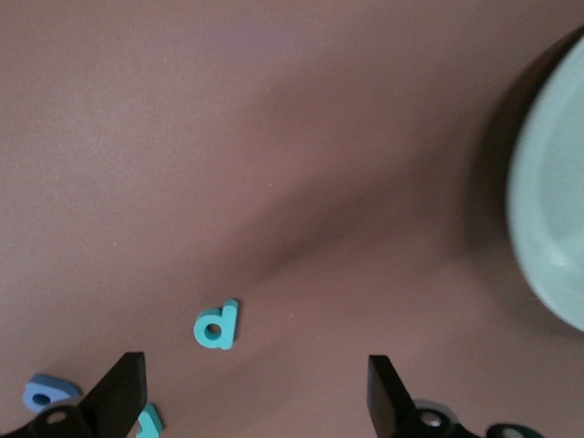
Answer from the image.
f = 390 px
Work out how far the surface at 256,20 is from the camera's viewpoint.
(A) 129 mm
(B) 404 mm
(C) 189 mm
(D) 277 mm
Answer:
(C)
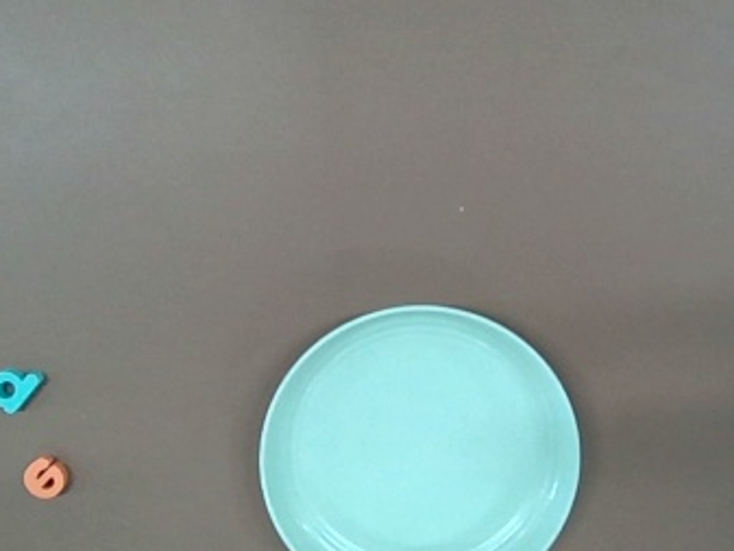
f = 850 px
Work out how far the surface at 201,340 is from the camera's viewpoint.
(A) 538 mm
(B) 893 mm
(C) 1483 mm
(D) 324 mm
Answer:
(A)
